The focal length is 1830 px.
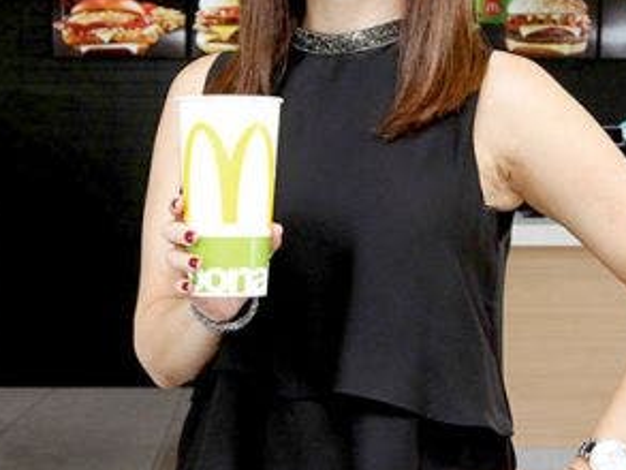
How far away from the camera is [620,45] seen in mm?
8195

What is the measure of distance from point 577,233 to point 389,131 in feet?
0.66

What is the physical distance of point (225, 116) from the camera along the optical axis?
124cm

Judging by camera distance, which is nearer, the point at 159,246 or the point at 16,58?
the point at 159,246

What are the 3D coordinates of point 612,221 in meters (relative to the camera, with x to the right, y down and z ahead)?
(0.23, -0.01, 1.43)

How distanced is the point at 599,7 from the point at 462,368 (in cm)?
703

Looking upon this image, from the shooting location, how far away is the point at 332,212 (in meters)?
1.36

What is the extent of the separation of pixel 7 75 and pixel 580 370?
11.0ft

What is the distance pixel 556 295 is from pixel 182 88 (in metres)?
4.80

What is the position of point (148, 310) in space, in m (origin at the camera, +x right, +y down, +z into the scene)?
(-0.13, 0.06, 1.40)

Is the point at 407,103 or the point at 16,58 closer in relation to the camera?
the point at 407,103

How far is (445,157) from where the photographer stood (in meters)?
1.36

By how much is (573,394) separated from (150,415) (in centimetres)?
208

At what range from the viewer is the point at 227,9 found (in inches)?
323

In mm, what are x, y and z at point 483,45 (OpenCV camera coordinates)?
(132, -146, 1416)

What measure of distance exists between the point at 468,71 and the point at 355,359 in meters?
0.23

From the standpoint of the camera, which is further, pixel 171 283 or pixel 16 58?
pixel 16 58

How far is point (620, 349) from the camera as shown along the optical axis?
6.20 metres

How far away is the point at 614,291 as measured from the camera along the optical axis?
616 centimetres

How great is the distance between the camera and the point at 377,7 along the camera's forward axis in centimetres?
142

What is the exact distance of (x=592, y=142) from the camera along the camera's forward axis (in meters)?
1.41
